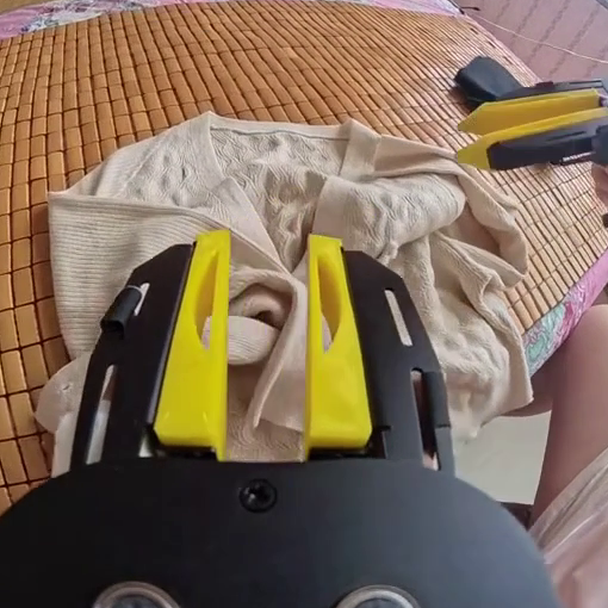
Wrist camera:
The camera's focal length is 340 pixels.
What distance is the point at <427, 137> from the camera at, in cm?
47.5 cm

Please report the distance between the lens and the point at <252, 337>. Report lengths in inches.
9.5 in

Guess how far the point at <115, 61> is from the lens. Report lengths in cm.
38.3 cm

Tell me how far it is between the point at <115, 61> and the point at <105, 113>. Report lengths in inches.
5.5 in

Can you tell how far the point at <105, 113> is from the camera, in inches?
13.7 in

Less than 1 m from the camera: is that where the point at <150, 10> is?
yep

